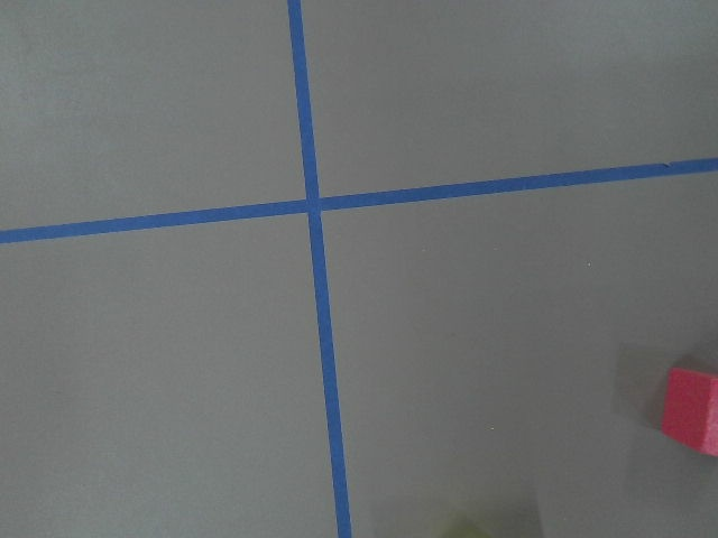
Point column 305, row 71 — depth?
=> Approximately 39.7 centimeters.
depth of point column 454, row 62
=> Approximately 39.4 centimeters.
Quick one: depth of point column 574, row 279?
=> Approximately 38.9 centimeters.
Depth to point column 680, row 262, please.
=> Approximately 38.7 centimeters.
At what distance from the camera does point column 263, row 312 appear?
=> Approximately 39.5 centimeters.
Range to point column 198, row 481?
=> Approximately 39.5 centimeters.
